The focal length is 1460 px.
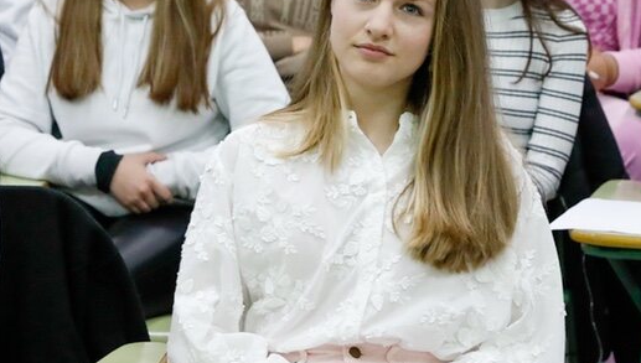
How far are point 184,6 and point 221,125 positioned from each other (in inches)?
10.3

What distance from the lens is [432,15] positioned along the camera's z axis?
2.14 m

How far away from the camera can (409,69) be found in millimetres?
2150

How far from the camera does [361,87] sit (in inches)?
85.7

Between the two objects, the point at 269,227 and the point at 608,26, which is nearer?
the point at 269,227

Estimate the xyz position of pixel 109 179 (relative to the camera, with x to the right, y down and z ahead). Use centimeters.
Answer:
(-43, -1, 295)

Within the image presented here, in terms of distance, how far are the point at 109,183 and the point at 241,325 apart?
35.4 inches

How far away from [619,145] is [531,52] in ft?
1.56

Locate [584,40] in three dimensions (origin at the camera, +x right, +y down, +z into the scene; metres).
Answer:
(0.56, -0.30, 3.10)

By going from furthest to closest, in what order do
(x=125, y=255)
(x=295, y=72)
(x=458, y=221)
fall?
(x=295, y=72) → (x=125, y=255) → (x=458, y=221)

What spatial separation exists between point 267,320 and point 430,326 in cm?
24

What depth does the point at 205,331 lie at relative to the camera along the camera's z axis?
204cm

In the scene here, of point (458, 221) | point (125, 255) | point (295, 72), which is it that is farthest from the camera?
point (295, 72)

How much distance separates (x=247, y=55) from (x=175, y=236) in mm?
446

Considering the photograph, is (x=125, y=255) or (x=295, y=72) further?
(x=295, y=72)

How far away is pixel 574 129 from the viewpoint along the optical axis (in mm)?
3059

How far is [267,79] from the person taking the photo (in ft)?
10.0

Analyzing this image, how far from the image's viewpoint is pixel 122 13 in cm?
309

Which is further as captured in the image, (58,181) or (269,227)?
(58,181)

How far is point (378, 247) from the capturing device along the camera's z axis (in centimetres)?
207

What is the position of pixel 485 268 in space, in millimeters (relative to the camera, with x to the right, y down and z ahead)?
(235, 124, 2071)

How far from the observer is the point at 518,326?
209cm

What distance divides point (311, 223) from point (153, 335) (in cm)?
61
